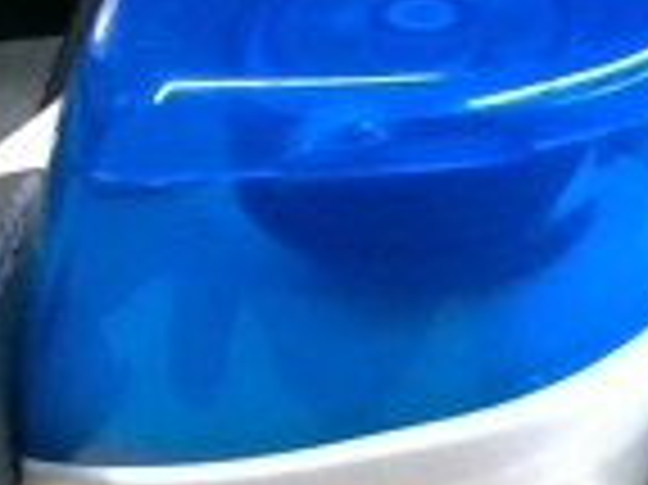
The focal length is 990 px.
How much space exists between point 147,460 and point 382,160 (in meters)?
0.029

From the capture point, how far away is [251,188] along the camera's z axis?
63 mm

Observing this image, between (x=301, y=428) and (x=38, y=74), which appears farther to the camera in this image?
(x=38, y=74)

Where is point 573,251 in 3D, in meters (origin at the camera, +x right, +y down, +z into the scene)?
(0.016, 0.000, 0.068)

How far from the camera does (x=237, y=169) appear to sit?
0.208 ft

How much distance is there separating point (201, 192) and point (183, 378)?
14 mm

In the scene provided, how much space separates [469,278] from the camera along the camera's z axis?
66 millimetres

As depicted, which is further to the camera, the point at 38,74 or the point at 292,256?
the point at 38,74

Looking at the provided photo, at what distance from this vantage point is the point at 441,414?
0.070 metres

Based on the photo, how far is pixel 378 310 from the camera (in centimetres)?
6.7

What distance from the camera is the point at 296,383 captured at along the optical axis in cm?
6.9

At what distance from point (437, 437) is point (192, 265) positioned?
0.068 feet

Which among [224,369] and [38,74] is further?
[38,74]

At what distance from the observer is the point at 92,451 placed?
0.243 feet

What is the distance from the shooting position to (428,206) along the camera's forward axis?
6.4 cm

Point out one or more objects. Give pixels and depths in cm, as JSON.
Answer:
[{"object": "blue cap", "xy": [387, 156], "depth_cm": 6.3}]

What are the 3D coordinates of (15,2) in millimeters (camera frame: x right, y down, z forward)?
(-502, -390, 1538)
